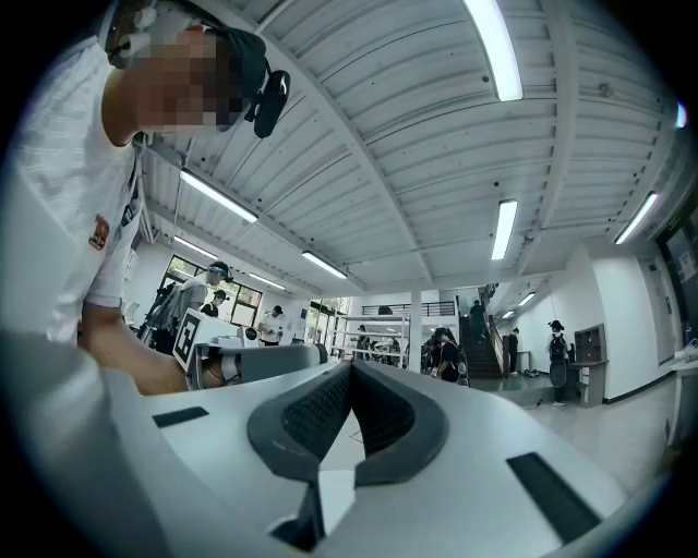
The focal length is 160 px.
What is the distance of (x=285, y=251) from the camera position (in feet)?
13.271

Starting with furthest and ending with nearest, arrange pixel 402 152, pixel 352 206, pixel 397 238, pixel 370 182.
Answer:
pixel 397 238, pixel 352 206, pixel 370 182, pixel 402 152

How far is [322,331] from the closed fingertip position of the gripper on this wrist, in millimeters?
7535

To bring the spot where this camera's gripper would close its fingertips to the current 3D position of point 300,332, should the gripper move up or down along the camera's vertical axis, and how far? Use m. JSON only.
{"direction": "down", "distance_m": 2.350}

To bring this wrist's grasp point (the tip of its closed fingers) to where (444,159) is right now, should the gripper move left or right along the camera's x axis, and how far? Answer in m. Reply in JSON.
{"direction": "right", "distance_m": 1.104}

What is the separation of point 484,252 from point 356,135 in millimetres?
3219

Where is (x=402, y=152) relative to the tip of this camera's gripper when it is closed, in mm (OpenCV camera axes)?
(613, -1521, 1456)

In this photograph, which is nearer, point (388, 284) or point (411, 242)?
point (411, 242)

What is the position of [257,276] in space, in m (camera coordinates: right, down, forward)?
(-3.170, -0.139, 5.269)

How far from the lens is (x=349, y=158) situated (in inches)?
68.89

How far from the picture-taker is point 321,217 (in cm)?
281.3

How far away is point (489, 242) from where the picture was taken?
2553mm

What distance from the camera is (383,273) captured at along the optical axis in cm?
451.4

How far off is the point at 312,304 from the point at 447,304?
700.4 centimetres

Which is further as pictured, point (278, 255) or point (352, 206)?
point (278, 255)

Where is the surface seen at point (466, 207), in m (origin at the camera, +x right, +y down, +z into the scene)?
(1.727, -1.082, 2.043)

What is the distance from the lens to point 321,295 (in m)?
6.287

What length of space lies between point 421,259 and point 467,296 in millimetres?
6997

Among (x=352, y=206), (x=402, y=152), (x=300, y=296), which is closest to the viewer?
(x=402, y=152)

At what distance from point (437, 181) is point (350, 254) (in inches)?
94.53

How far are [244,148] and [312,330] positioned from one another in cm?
668.3

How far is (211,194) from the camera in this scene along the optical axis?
180.2 cm

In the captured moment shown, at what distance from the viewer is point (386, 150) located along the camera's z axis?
1588 millimetres

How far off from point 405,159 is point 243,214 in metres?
2.419

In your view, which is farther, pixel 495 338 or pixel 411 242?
pixel 495 338

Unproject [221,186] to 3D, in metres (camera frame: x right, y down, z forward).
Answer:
(-2.191, -1.603, 2.188)

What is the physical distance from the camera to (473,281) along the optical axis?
3.745m
